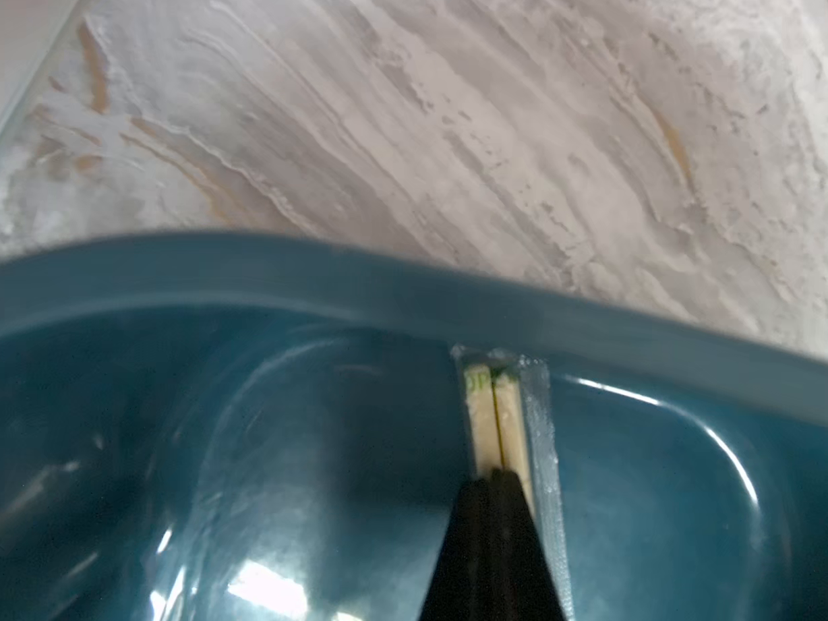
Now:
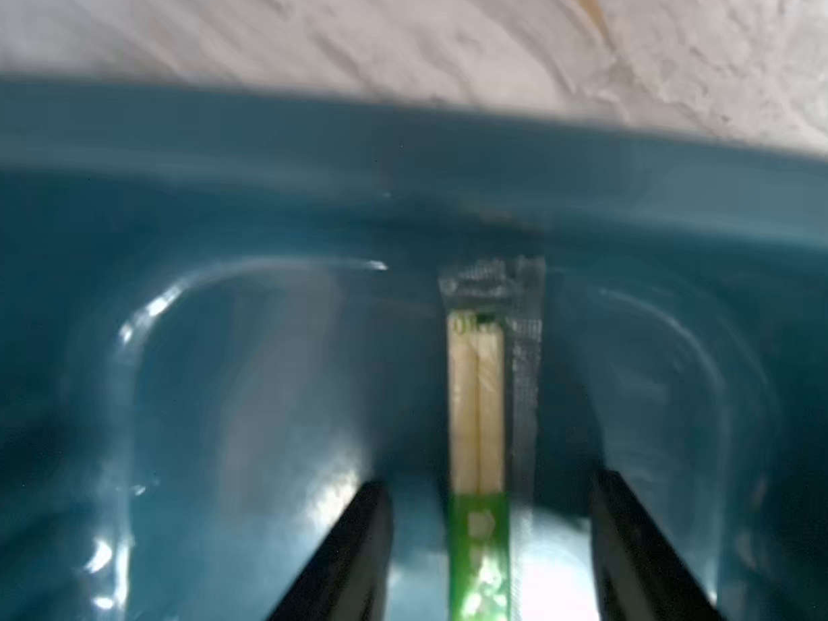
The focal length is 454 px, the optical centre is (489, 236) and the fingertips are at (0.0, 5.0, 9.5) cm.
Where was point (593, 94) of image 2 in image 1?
[673, 225]
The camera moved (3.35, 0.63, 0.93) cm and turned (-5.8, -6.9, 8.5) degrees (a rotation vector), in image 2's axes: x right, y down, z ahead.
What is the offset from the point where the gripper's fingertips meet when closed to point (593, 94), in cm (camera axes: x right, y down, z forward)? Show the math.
Match in image 1: (673, 225)
Lens distortion: small
With the camera's turn undone = (673, 225) rotated by (5.8, 6.9, -8.5) degrees = (735, 143)
Parallax in x = 735 - 593 = 142 px
Pixels from centre = 735 - 489 = 246 px
Depth = (focal length * move right - pixels from centre * move ahead) / parallax = (454 * 3.35 - 246 * 0.93) / 142 = (1520.9 - 228.78) / 142 = 1292.12 / 142 = 9.1 cm
Right of the camera = (x - centre x) * depth / focal length = (593 - 489) * 9.1 / 454 = 2.1 cm
Down from the camera = (y - centre y) * depth / focal length = (94 - 236) * 9.1 / 454 = -2.8 cm
From the fingertips = (right, down, depth) - fingertips = (2.1, -2.8, 9.1) - (0.0, 5.0, 9.5) = (2.1, -7.8, -0.4) cm
Between the fingers? no
